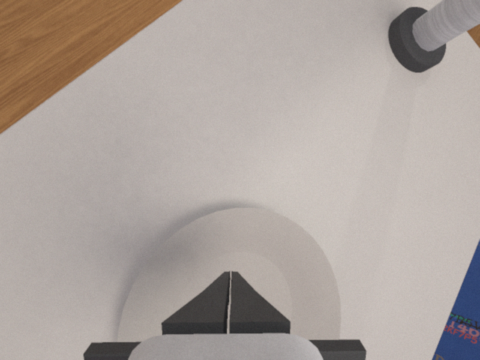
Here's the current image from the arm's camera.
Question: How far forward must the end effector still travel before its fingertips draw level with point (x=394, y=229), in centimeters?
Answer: Approx. 13.4cm.

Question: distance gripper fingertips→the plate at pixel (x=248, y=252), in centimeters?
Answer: 7.6cm from the fingertips.

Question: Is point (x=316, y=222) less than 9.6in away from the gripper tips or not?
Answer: Yes

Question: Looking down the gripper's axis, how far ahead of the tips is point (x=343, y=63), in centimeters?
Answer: Looks like 18.0cm.

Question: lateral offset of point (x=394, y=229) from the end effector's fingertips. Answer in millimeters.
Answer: Estimate: 202mm to the right.

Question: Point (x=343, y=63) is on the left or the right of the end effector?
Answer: I'm going with right.

